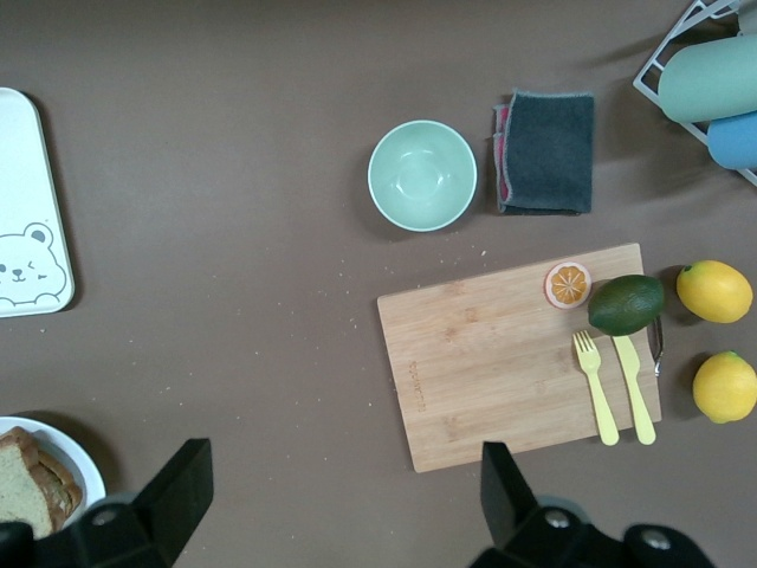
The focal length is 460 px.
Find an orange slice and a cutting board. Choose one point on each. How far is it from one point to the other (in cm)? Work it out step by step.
Orange slice: pixel (569, 281), depth ≈ 55.7 cm
Cutting board: pixel (485, 361), depth ≈ 57.5 cm
Difference in the image plane ≈ 14.1 cm
Depth difference = 57.5 - 55.7 = 1.8 cm
Distance = √(difference in the image plane² + depth difference²) = √(14.1² + 1.8²) = 14.2 cm
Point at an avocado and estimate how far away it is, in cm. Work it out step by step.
Location: (627, 302)
Edges: (625, 276), (625, 334)
Apparent size = 334 - 276 = 58 px
Actual size ≈ 6.6 cm
Depth = focal length · actual size / apparent size = 460 · 6.6 / 58 = 52.3 cm
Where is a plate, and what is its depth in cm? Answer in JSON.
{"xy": [56, 443], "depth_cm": 57.4}
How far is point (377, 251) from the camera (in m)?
0.568
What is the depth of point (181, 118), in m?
0.545
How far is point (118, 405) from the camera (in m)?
0.596
